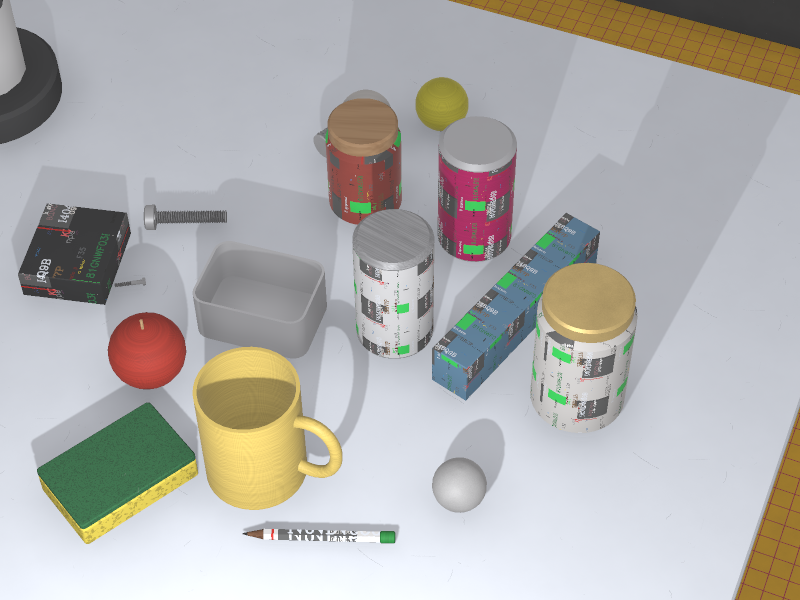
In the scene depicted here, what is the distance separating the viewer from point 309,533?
4.225 feet

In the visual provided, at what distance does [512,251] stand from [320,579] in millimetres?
370

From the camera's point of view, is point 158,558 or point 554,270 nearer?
point 158,558

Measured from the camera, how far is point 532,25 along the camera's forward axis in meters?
1.679

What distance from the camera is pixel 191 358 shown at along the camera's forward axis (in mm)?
1410

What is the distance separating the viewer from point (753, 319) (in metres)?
1.432

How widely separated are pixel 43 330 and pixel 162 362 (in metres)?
0.140

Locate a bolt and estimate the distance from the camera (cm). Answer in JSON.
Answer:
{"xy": [180, 217], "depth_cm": 149.5}

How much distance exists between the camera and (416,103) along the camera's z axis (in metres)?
1.563

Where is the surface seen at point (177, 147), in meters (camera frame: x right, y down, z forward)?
(-0.210, -0.144, 1.572)

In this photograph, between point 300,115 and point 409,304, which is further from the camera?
point 300,115

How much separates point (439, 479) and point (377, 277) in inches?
6.63

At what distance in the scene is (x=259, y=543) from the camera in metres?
1.293

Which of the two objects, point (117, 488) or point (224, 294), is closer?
point (117, 488)

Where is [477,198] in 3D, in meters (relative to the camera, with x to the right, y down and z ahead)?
(0.066, -0.086, 1.409)

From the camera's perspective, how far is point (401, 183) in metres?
1.499

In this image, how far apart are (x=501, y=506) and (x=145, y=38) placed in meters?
0.649

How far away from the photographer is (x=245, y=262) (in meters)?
1.445
